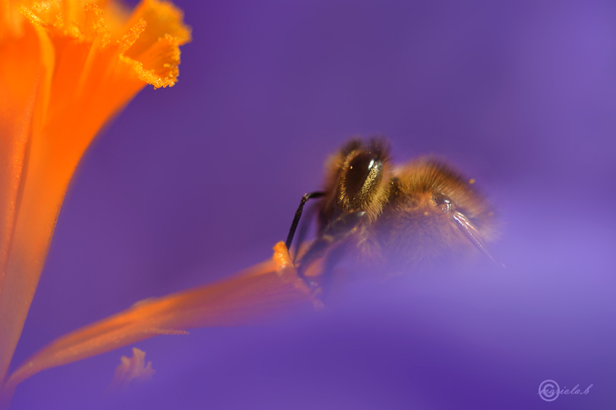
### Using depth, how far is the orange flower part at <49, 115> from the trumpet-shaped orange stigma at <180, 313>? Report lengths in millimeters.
11

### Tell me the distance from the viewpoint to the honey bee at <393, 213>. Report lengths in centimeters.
5.4

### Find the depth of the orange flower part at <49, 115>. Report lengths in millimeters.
47

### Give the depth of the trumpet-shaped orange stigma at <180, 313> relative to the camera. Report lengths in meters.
0.048

